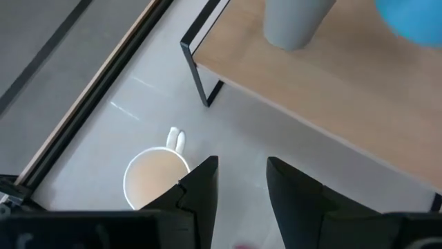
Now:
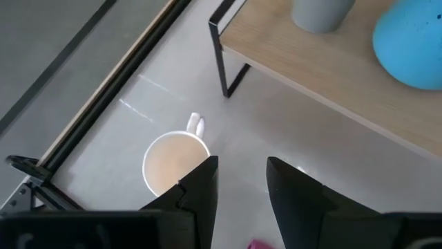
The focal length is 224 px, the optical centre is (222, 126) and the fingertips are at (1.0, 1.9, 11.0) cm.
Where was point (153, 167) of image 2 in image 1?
[134, 184]
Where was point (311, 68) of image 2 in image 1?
[283, 85]
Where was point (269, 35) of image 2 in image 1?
[243, 52]
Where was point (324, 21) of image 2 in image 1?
[296, 38]
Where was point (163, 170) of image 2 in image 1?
[143, 186]
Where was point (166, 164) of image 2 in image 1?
[147, 180]
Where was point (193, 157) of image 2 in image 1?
[174, 171]
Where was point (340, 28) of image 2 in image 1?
[310, 42]
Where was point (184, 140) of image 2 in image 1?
[164, 156]
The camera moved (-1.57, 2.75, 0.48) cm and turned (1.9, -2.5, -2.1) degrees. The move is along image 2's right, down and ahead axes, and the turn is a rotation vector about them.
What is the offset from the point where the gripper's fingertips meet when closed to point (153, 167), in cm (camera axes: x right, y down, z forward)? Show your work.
Same point in image 1: (134, 184)
Lens distortion: small
Without the rotation = (134, 184) rotated by (-1.9, 2.5, 2.1) degrees = (142, 188)
Shift in y = 188 − 167 = 21 px
Pixels from centre = 188 − 126 = 62 px
Depth = (focal length × move down − pixels from centre × move ahead) / shift = (224 × 2.75 − 62 × 0.48) / 21 = (616 − 29.76) / 21 = 586.24 / 21 = 27.9 cm
Right of the camera = (x − centre x) × depth / focal length = (153 − 222) × 27.9 / 224 = -8.6 cm
Down from the camera = (y − centre y) × depth / focal length = (167 − 126) × 27.9 / 224 = 5.1 cm
From the fingertips = (right, down, depth) − fingertips = (-8.6, 5.1, 27.9) − (1.0, 1.9, 11.0) = (-9.6, 3.2, 16.9) cm
Between the fingers? no
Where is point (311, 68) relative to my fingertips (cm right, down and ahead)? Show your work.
Same point in image 1: (283, 85)
Lens distortion: small
Without the rotation = (283, 85) rotated by (-1.9, 2.5, 2.1) degrees = (295, 95)
Shift in y = 95 − 68 = 27 px
Pixels from centre = 95 − 126 = -31 px
Depth = (focal length × move down − pixels from centre × move ahead) / shift = (224 × 2.75 − (-31) × 0.48) / 27 = (616 − (-14.88)) / 27 = 630.88 / 27 = 23.4 cm
Right of the camera = (x − centre x) × depth / focal length = (311 − 222) × 23.4 / 224 = 9.3 cm
Down from the camera = (y − centre y) × depth / focal length = (68 − 126) × 23.4 / 224 = -6.1 cm
From the fingertips = (right, down, depth) − fingertips = (9.3, -6.1, 23.4) − (1.0, 1.9, 11.0) = (8.3, -8.0, 12.4) cm
Between the fingers? no
